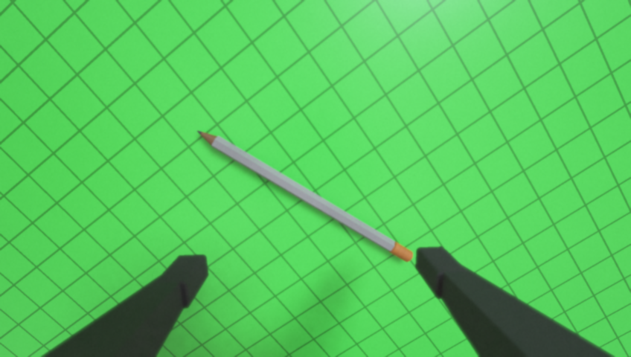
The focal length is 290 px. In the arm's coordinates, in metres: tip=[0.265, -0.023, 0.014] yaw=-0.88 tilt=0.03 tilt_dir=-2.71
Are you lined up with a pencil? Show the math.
Pencil: pixel (306, 195)
Where the gripper would land: (311, 209)
Gap right in the image ≈ -0.002 m
Gap up in the image ≈ 0.010 m
Image right, in the arm's axes = (cos(yaw), sin(yaw)) = (cos(-0.88), sin(-0.88)) = (0.637, -0.771)
Image up, in the arm's axes = (-sin(yaw), cos(yaw)) = (0.771, 0.637)
Move = gap right × image right + gap up × image up = -0.002 × (0.637, -0.771) + 0.010 × (0.771, 0.637) = (0.006, 0.008) m
New position = tip + move = (0.265, -0.023) + (0.006, 0.008) = (0.271, -0.015) m
Length of the move = √(0.006² + 0.008²) = 0.010 m
Lined up (within 0.02 m)? 0.010 < 0.02, so yes
